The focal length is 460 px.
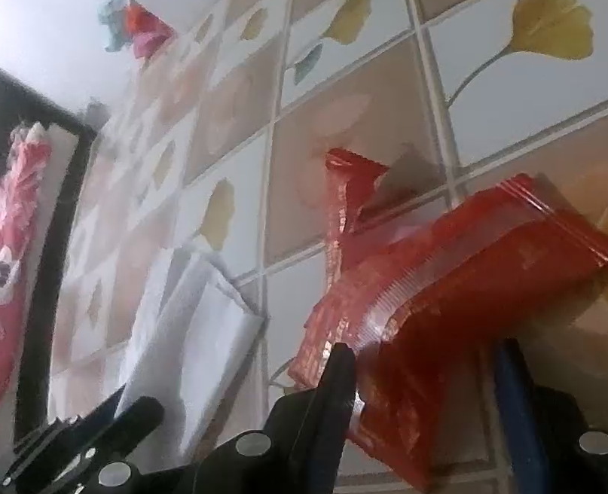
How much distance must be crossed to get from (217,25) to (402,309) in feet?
1.233

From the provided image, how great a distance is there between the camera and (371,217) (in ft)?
0.488

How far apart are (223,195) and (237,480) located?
18.1 cm

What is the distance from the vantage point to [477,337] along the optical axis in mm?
104

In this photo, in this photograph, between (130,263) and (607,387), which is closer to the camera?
(607,387)

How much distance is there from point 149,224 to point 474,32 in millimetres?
236

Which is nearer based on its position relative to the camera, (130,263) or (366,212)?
(366,212)

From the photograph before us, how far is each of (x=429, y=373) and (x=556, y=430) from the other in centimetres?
4.1

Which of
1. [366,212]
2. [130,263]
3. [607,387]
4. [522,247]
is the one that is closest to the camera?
[607,387]

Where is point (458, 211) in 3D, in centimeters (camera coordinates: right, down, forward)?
(4.0, -0.9, 11.6)

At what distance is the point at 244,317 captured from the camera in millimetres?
180

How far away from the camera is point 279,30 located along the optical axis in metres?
0.279

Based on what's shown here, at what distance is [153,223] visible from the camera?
299 mm

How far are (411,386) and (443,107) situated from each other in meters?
0.093

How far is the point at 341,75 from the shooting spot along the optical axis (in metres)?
0.201

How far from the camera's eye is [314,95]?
8.28 inches

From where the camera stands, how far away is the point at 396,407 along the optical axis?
0.108 metres

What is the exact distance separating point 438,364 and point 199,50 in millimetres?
380

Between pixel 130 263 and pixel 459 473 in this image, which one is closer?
pixel 459 473

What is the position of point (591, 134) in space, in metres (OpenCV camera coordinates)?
(0.074, -0.030, 0.101)

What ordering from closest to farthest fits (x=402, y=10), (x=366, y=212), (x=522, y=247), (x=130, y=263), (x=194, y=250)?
1. (x=522, y=247)
2. (x=366, y=212)
3. (x=402, y=10)
4. (x=194, y=250)
5. (x=130, y=263)

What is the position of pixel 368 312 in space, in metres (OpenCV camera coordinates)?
(0.016, 0.017, 0.117)

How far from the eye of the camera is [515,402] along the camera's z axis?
0.265ft
